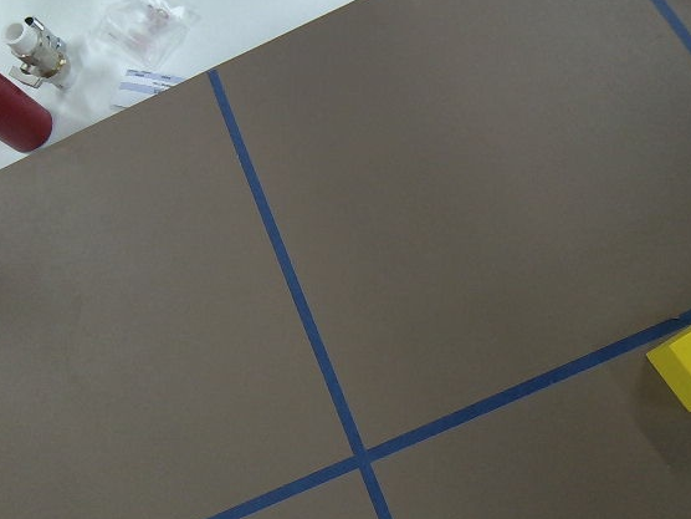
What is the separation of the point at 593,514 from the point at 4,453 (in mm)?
494

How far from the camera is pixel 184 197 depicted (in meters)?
0.549

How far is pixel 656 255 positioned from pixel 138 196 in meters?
0.462

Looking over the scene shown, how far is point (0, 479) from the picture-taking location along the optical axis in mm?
506

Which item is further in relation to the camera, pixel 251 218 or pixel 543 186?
pixel 251 218

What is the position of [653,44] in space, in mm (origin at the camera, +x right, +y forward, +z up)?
(270, 506, 189)

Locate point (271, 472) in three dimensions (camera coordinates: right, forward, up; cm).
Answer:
(-6.0, 46.7, -17.3)

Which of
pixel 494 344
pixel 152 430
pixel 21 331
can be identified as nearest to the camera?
pixel 494 344

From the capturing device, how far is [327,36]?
0.568m

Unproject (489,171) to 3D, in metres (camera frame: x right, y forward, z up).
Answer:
(0.125, 0.502, 0.077)

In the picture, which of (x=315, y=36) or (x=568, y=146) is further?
(x=315, y=36)

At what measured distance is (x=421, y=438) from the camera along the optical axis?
45.3 cm

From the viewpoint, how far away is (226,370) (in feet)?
1.628

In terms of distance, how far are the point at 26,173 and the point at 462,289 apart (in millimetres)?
450

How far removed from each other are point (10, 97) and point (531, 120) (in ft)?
1.859

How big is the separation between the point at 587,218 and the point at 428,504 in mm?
263

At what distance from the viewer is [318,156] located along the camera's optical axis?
1.755 feet

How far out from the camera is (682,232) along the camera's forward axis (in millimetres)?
460

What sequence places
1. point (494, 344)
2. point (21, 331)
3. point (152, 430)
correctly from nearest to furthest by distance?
point (494, 344), point (152, 430), point (21, 331)

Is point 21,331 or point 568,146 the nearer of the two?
point 568,146

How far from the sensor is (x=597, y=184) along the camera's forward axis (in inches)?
18.97

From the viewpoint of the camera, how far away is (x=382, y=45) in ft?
1.817

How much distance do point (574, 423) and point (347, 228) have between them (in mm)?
242
